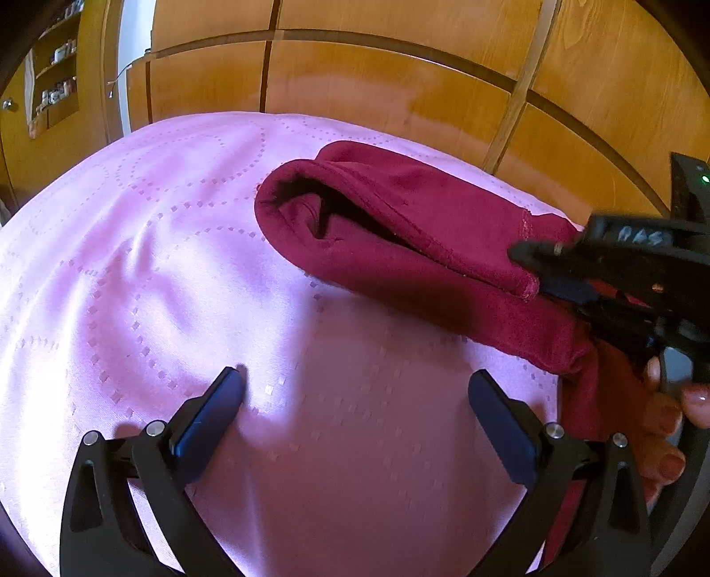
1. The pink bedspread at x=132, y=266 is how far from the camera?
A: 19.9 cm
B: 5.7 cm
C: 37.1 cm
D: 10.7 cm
D
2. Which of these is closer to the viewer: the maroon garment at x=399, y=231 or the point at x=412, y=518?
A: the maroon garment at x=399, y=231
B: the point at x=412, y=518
B
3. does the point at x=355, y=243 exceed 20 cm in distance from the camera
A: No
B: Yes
A
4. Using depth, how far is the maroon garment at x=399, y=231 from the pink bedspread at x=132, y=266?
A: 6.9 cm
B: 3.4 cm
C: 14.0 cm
C
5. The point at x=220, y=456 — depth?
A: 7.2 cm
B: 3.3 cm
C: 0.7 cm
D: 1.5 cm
A
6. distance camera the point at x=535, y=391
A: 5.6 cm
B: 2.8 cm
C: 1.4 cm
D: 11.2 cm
D
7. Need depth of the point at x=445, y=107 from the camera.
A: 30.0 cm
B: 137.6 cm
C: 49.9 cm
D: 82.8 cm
A
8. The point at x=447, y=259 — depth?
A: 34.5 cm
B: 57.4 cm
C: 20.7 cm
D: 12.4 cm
D
